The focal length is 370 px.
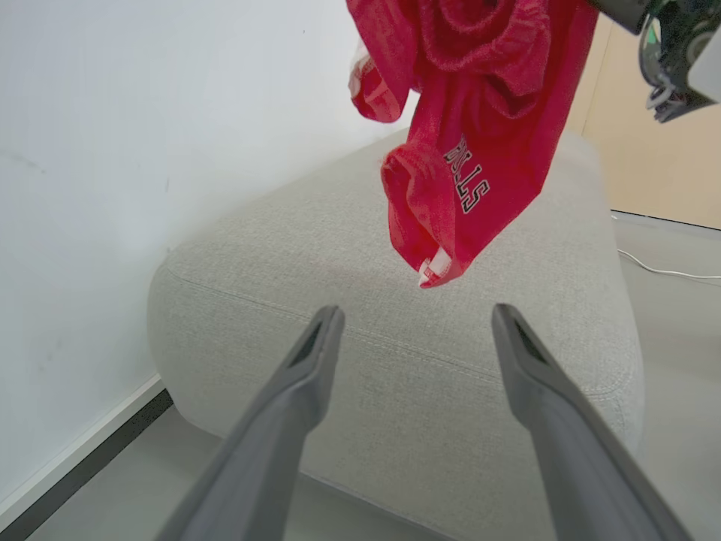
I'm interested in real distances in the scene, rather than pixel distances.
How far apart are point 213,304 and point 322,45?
2.189 ft

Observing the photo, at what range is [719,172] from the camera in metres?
1.252

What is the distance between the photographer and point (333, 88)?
887 mm

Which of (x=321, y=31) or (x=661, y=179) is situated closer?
(x=321, y=31)

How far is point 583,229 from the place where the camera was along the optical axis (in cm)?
45.2

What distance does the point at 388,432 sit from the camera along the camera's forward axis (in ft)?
1.095

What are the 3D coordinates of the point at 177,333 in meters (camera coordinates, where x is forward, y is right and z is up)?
(0.427, -0.201, -0.070)

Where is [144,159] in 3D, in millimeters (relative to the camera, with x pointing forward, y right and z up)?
(544, -296, 152)

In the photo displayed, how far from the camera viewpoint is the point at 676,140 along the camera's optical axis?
1267 mm

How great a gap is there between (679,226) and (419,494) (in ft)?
5.729

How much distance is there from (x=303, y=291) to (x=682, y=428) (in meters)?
0.769

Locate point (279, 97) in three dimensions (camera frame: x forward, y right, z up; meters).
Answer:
(0.746, -0.154, 0.337)

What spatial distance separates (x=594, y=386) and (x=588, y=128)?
1473mm

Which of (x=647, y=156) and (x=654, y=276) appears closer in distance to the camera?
(x=654, y=276)

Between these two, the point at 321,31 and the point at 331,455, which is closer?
the point at 331,455

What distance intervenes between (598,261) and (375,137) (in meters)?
0.855

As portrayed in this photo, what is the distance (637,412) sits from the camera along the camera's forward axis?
0.294m

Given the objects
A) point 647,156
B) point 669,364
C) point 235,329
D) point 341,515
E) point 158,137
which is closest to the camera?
point 235,329

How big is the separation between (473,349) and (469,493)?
0.469 ft

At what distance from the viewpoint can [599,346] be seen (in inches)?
12.17

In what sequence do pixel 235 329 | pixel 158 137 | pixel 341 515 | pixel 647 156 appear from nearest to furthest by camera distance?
pixel 235 329 < pixel 341 515 < pixel 158 137 < pixel 647 156

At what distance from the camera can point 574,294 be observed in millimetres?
349

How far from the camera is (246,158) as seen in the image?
711mm
